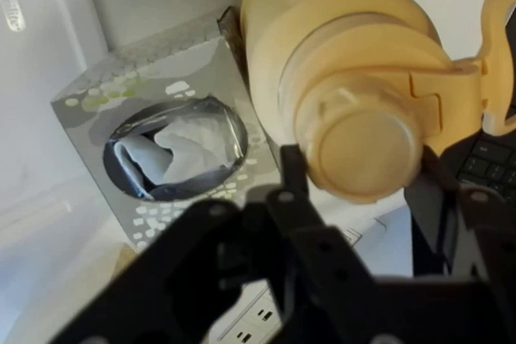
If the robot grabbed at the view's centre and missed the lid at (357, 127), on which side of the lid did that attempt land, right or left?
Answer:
left
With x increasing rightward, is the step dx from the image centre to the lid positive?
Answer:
yes
